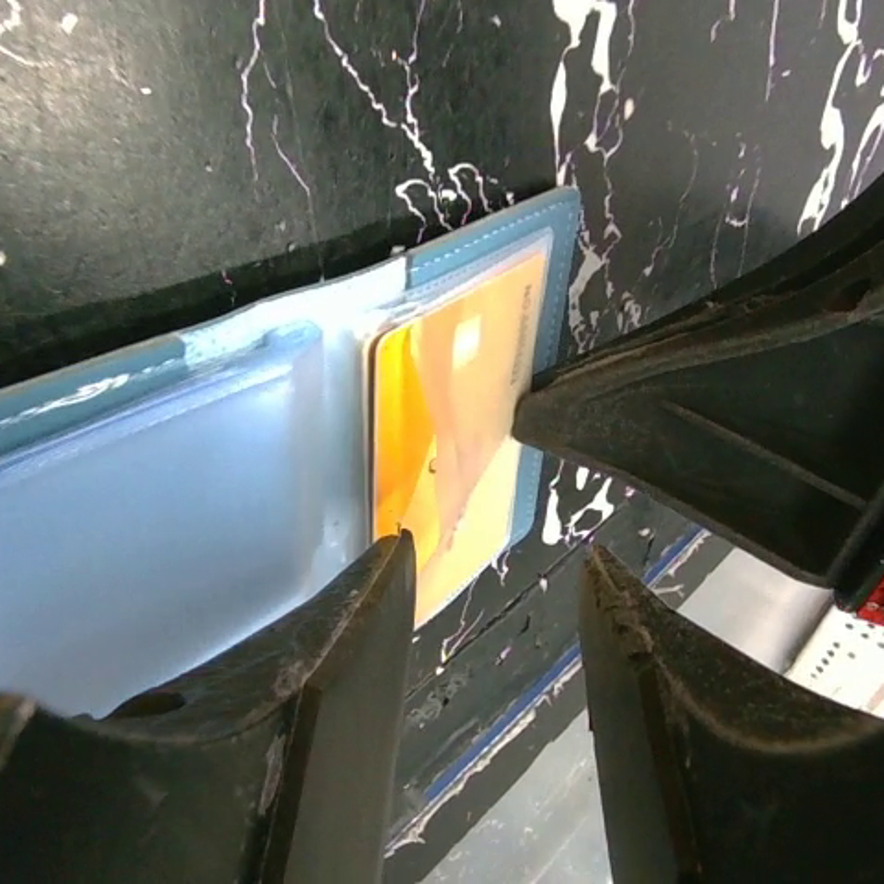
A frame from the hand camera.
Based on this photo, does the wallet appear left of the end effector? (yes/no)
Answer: yes
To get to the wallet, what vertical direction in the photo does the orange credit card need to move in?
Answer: down
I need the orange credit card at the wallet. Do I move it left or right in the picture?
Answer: left
